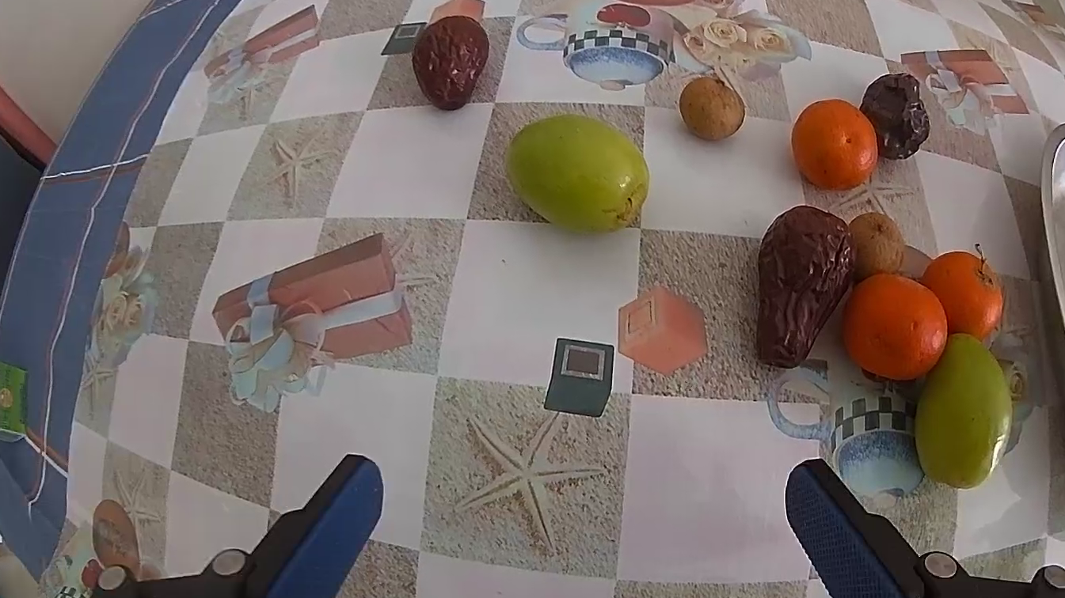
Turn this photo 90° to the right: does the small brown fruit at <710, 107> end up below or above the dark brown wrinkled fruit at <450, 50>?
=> below
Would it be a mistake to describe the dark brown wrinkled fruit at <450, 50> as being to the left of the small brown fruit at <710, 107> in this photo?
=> no
